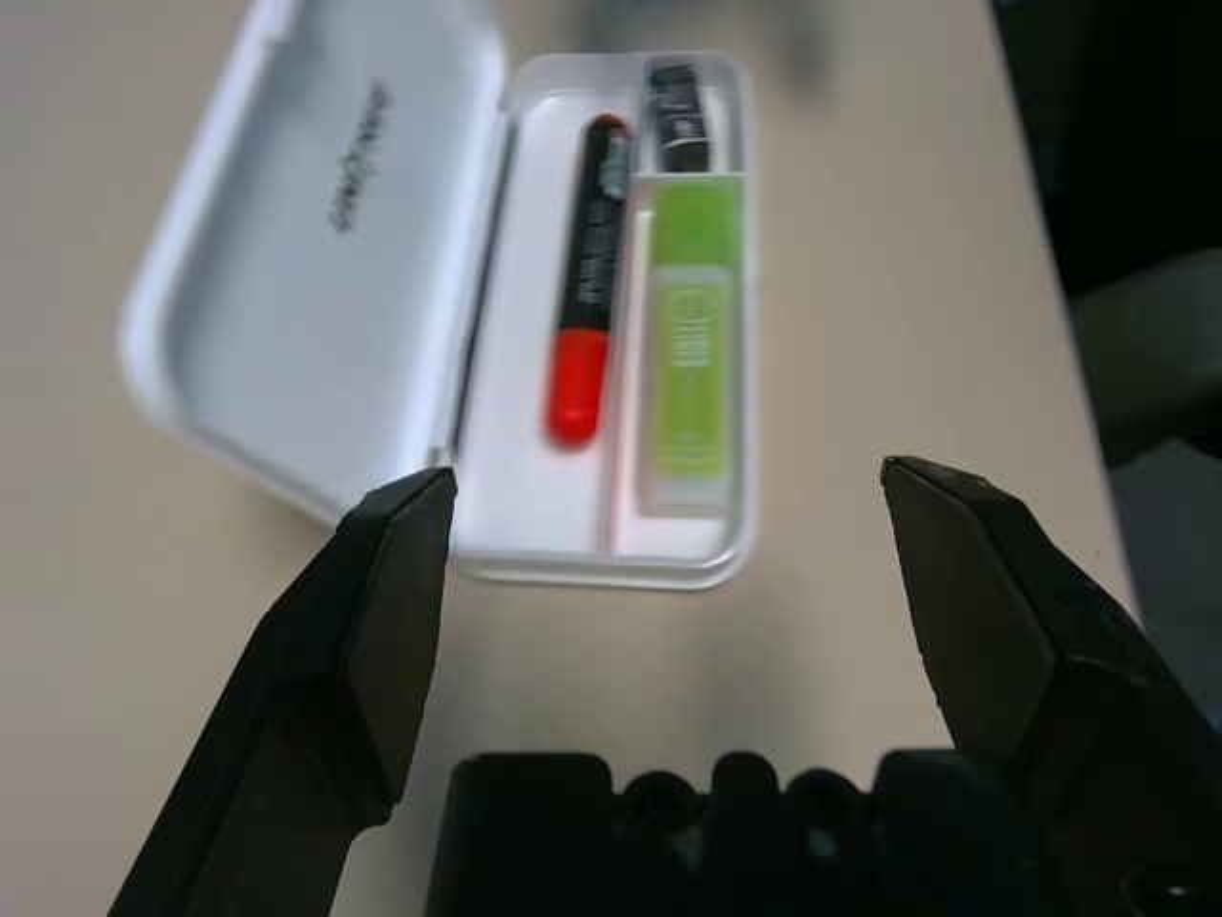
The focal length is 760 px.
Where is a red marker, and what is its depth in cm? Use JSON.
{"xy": [583, 335], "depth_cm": 22.4}
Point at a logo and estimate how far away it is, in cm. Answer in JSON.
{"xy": [358, 163], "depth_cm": 19.7}
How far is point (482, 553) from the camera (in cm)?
20.3
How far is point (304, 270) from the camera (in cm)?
17.5
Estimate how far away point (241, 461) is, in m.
0.157
